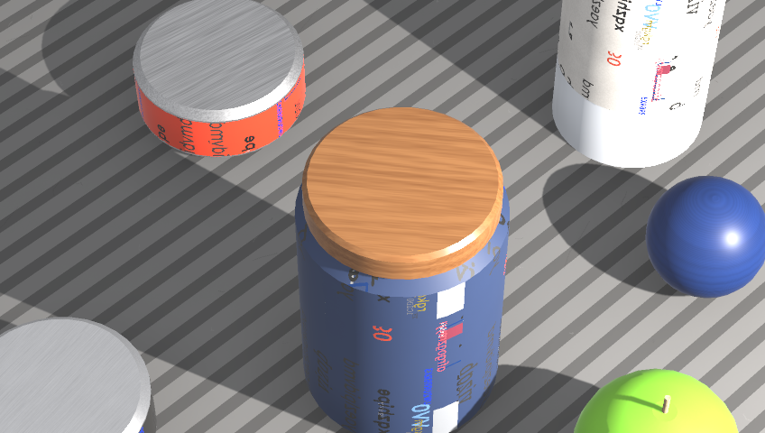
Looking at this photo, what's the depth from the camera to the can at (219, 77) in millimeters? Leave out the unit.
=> 961
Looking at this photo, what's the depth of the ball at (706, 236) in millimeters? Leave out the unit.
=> 880
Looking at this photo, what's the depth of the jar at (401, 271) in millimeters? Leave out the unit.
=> 771
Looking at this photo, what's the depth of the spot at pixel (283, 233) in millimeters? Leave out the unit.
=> 945
